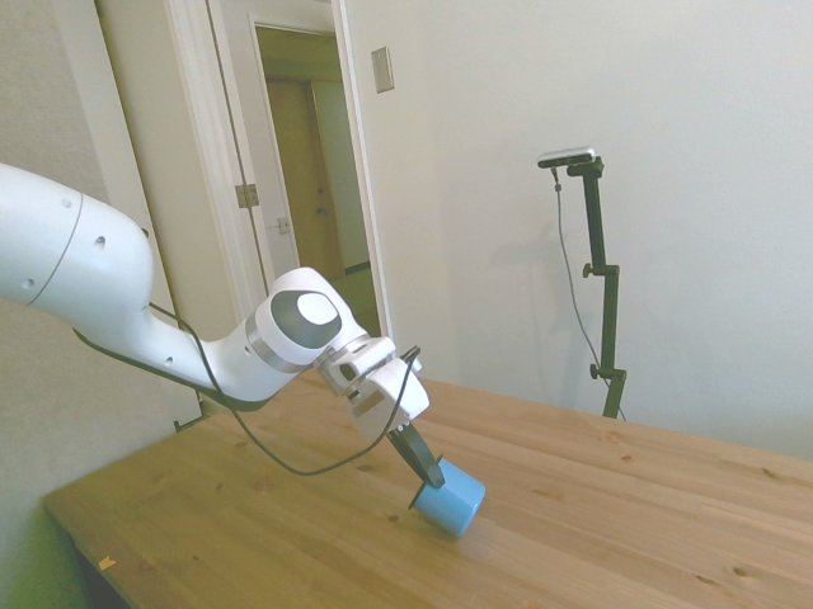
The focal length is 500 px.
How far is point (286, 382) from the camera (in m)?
0.626
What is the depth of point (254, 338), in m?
0.590
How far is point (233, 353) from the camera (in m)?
0.608
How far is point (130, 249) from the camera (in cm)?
44.7
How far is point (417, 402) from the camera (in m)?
0.604
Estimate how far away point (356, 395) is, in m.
0.671
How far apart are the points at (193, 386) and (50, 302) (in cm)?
20.8
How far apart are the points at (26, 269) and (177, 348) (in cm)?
19.6
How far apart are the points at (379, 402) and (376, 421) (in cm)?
5.4
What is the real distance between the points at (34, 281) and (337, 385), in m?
0.357
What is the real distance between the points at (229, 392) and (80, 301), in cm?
22.3
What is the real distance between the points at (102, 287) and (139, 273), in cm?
3.2
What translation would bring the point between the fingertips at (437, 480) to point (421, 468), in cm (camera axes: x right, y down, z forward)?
-2.2, -1.7, -0.5
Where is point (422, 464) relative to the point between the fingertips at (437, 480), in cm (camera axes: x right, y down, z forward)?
-2.1, -2.5, -1.3
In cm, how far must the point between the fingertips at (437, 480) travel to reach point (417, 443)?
6.0
